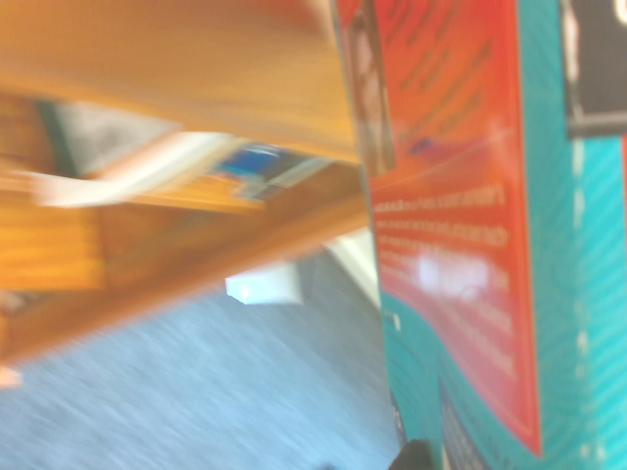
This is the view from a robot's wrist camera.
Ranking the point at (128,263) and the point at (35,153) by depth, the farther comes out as the point at (128,263).
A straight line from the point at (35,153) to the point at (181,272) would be 31.0 centimeters long.
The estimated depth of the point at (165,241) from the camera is 76.3 centimeters.
